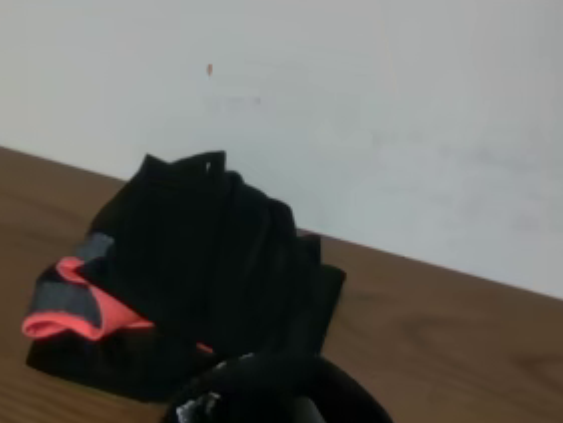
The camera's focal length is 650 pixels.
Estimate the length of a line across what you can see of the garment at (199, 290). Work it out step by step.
Real size ≈ 21.7 cm
Opposite edges: (109, 390), (280, 202)
Apparent size = √((280 - 109)² + (390 - 202)²) = 254 px
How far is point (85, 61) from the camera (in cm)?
69.3
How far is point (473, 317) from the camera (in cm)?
65.1
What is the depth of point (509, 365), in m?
0.606
